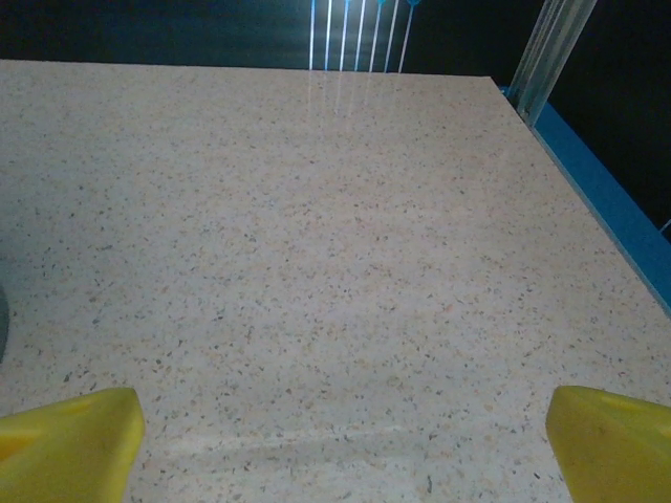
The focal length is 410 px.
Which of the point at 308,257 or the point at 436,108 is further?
the point at 436,108

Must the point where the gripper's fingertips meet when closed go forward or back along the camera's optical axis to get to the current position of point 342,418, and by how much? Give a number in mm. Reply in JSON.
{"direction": "forward", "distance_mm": 131}

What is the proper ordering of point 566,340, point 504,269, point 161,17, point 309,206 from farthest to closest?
point 161,17
point 309,206
point 504,269
point 566,340

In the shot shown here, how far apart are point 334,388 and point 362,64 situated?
1.323ft

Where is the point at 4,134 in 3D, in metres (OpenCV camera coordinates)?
(-0.294, -0.107, 0.360)

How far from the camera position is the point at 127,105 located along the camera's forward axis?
1.336 ft

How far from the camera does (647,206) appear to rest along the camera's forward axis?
37.6 centimetres

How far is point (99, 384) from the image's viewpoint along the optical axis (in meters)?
0.224

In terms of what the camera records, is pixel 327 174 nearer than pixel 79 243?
No

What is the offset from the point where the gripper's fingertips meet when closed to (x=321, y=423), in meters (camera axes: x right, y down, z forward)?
(-0.010, 0.056, 0.128)

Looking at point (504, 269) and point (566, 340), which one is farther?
point (504, 269)

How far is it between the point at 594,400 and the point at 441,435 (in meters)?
0.158

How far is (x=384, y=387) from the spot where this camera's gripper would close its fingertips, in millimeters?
153

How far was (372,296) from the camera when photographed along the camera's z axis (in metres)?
0.279

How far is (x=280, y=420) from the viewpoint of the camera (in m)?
0.220

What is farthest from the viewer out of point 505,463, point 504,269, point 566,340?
point 504,269

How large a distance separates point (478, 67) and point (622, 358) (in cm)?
39.3

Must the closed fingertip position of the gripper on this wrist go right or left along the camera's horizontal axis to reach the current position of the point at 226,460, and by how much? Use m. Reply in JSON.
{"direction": "left", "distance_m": 0.057}

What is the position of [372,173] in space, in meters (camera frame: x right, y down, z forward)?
(0.032, -0.074, 0.369)

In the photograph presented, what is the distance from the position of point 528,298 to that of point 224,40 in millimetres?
413

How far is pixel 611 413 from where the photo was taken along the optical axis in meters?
0.075

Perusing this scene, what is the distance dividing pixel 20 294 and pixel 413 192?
0.970 feet

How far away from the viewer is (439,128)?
1.413ft

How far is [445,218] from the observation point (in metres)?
0.338

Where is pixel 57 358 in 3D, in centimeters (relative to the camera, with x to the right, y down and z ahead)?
(-15.9, 5.9, 23.1)

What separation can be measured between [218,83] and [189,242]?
24.0 cm

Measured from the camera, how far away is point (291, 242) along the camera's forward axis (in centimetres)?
30.5
